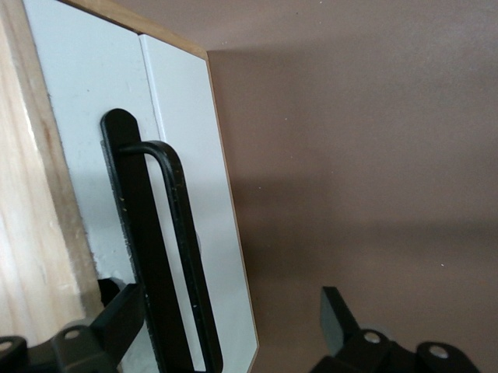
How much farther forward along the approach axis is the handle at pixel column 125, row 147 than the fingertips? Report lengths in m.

0.014 m

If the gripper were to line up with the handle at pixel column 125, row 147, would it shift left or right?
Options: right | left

left

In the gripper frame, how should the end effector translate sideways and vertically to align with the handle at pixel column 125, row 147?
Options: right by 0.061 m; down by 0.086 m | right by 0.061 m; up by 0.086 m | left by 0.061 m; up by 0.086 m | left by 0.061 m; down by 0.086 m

left by 0.061 m; up by 0.086 m

